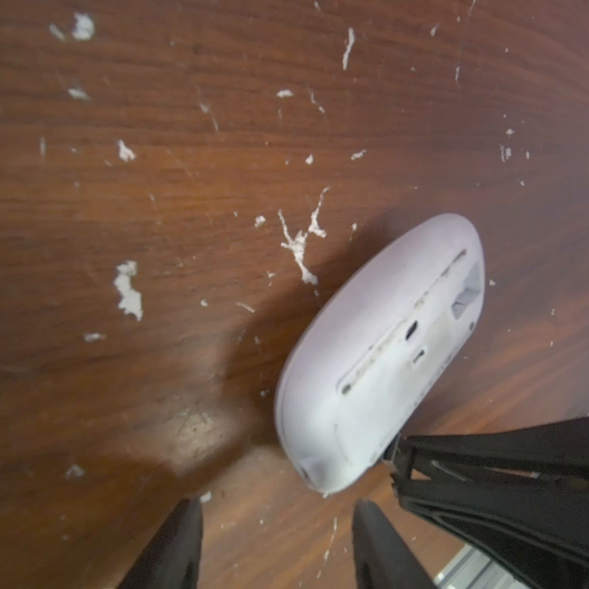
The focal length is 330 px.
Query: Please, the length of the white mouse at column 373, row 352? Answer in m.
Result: That's around 0.104m.
